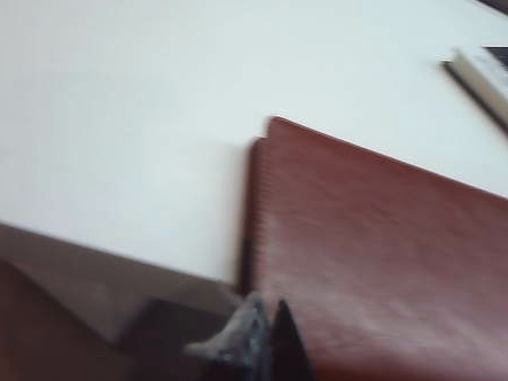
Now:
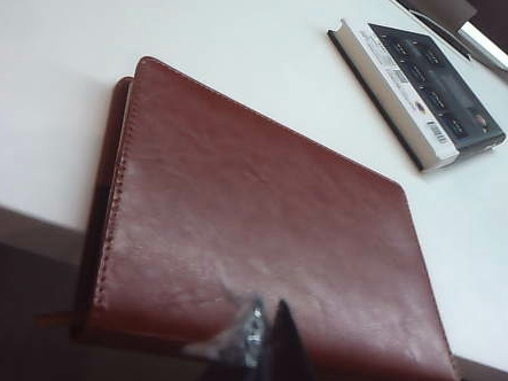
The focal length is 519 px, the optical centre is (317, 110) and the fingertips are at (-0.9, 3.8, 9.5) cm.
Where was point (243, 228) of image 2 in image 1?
[380, 270]
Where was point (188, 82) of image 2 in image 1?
[312, 134]
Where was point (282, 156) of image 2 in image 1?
[411, 195]
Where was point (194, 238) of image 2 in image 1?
[334, 283]
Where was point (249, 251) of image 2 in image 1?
[389, 294]
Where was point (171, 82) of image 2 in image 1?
[297, 136]
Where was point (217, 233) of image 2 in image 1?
[355, 277]
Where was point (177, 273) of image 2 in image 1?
[322, 319]
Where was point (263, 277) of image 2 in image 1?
[406, 319]
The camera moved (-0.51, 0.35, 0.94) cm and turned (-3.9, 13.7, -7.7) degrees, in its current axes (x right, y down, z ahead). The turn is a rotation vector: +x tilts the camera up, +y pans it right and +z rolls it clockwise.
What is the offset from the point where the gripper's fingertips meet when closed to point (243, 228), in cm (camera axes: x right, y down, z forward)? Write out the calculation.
Match in image 1: (380, 270)
Lens distortion: small
With the camera's turn undone = (380, 270) rotated by (3.9, -13.7, 7.7) degrees = (236, 231)
Parallax in x = 236 - 243 = -7 px, too small to triangulate
Depth ≈ 25.6 cm
Right of the camera = (x - centre x) · depth / focal length = (243 - 317) · 25.6 / 519 = -3.7 cm
Down from the camera = (y - centre y) · depth / focal length = (228 - 110) · 25.6 / 519 = 5.8 cm
Offset = (right, down, depth) - fingertips = (-3.7, 5.8, 25.6) - (-0.9, 3.8, 9.5) = (-2.8, 2.0, 16.1) cm
Between the fingers? no
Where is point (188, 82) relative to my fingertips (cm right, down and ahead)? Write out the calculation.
Match in image 1: (312, 134)
Lens distortion: small
With the camera's turn undone = (312, 134) rotated by (3.9, -13.7, 7.7) degrees = (185, 89)
Parallax in y = 89 - 82 = 7 px, too small to triangulate
Depth ≈ 29.5 cm
Right of the camera = (x - centre x) · depth / focal length = (188 - 317) · 29.5 / 519 = -7.3 cm
Down from the camera = (y - centre y) · depth / focal length = (82 - 110) · 29.5 / 519 = -1.6 cm
Offset = (right, down, depth) - fingertips = (-7.3, -1.6, 29.5) - (-0.9, 3.8, 9.5) = (-6.4, -5.4, 20.0) cm
Between the fingers? no
